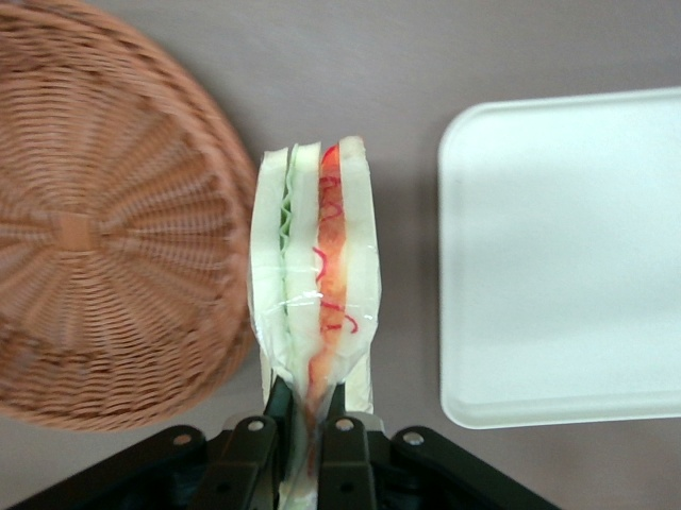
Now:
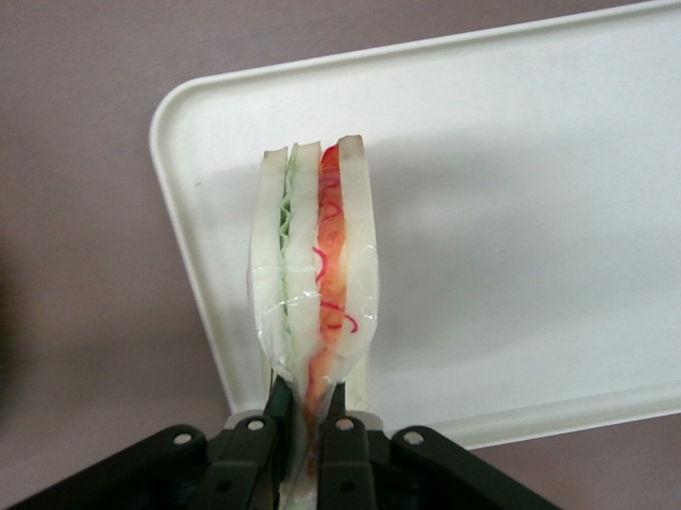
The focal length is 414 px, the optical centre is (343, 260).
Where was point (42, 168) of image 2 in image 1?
hidden
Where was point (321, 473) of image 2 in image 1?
on the gripper
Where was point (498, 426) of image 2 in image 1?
[646, 404]
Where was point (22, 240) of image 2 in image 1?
hidden
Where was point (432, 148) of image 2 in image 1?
[644, 169]
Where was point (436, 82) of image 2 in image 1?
[660, 119]
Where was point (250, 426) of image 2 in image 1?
on the gripper
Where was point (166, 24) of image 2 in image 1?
[468, 59]
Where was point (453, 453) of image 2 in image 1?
on the gripper
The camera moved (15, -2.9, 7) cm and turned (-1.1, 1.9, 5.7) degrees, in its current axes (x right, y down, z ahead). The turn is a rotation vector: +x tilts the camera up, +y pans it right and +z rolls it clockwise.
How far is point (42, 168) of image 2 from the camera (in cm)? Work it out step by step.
Match in image 1: hidden, so can't triangulate
Estimated depth ≈ 22.7 cm
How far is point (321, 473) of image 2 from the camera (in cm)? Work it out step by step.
Match in image 1: it moves with the camera, so can't triangulate
Estimated depth ≈ 9.1 cm
